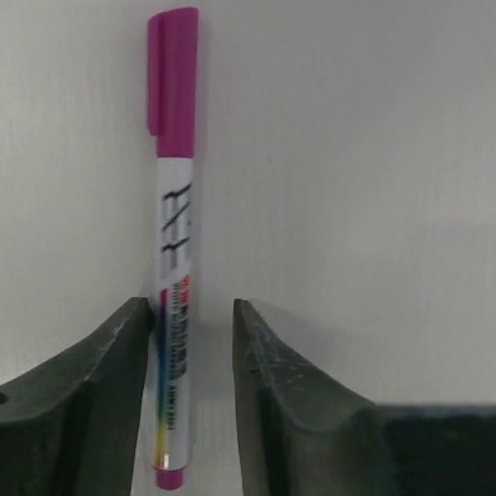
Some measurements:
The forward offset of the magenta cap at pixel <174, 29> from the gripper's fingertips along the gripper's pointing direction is 2.1in.
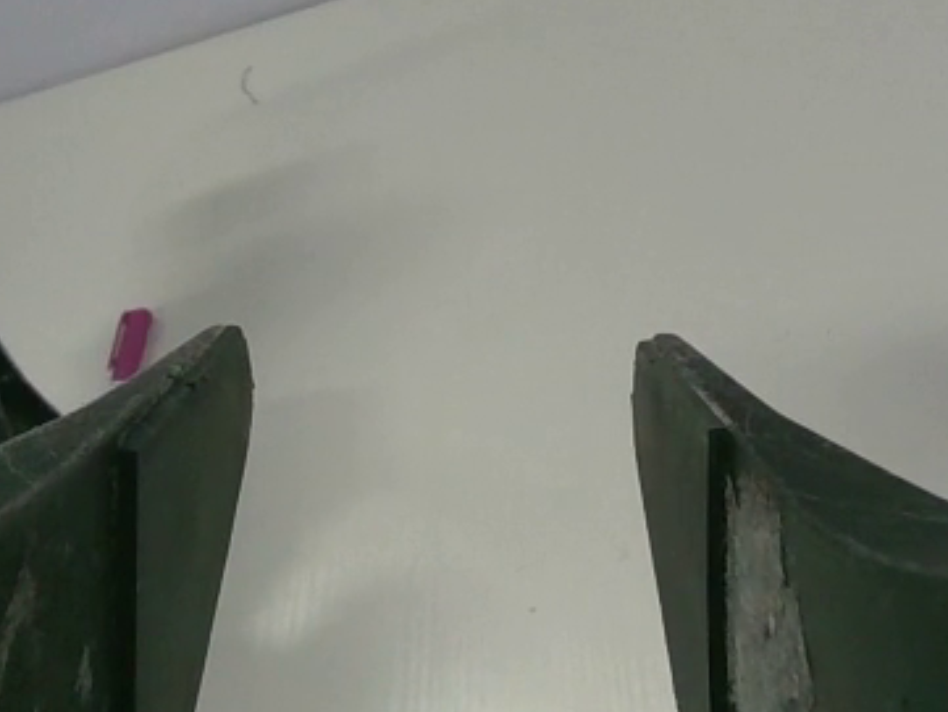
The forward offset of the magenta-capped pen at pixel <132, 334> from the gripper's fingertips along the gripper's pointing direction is 7.8in.
